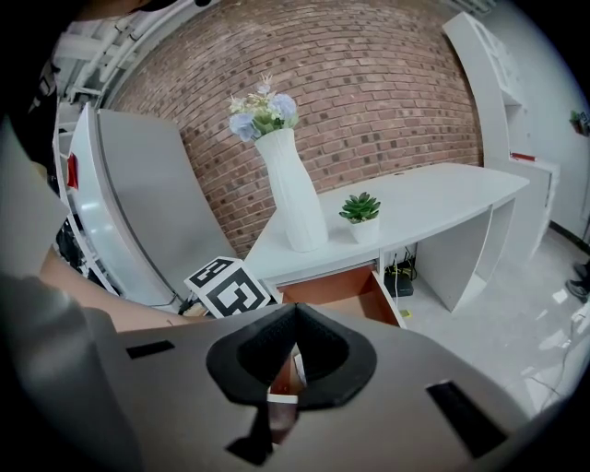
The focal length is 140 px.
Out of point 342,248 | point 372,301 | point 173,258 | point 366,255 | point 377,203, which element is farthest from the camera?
point 173,258

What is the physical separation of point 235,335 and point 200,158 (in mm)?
1036

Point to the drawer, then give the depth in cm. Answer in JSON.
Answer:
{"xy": [344, 287], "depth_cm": 40.3}

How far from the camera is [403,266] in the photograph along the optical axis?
0.90m

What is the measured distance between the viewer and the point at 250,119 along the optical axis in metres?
0.18

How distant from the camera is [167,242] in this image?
0.47 metres

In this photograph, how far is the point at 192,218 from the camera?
0.64m

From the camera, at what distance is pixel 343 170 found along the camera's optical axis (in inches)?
28.87

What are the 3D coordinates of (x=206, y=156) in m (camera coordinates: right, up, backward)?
(-0.568, 0.500, -0.714)

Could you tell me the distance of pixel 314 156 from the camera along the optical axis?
709 millimetres

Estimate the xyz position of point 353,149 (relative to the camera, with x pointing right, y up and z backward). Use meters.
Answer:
(0.321, 0.486, -0.680)

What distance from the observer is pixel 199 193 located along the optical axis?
0.73 meters

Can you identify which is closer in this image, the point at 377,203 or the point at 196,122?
the point at 377,203

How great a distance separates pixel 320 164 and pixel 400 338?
81.9cm

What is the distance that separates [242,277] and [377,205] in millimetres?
242

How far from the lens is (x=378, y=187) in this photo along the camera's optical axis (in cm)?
55.4

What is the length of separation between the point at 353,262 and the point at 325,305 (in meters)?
0.20

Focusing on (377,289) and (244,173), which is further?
(244,173)
